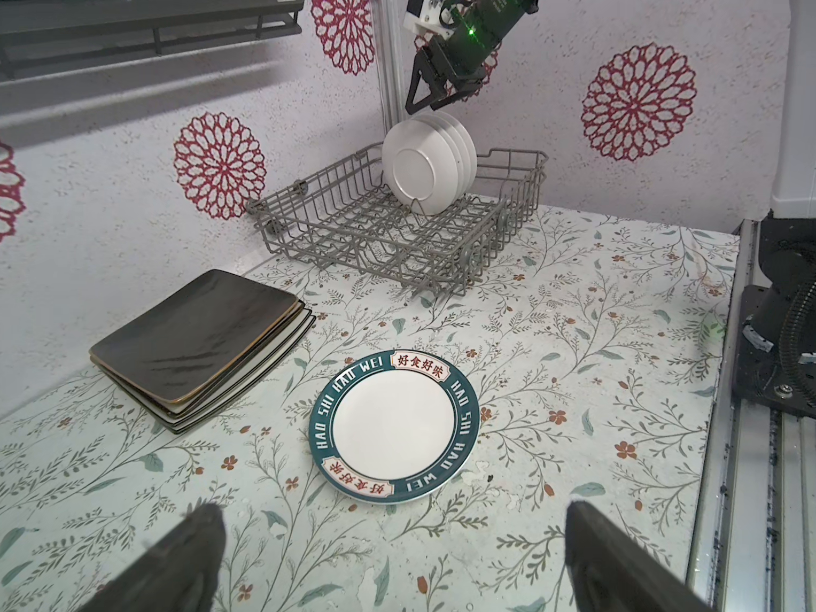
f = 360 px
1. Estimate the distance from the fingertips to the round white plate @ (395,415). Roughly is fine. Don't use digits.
Thirty-one centimetres.
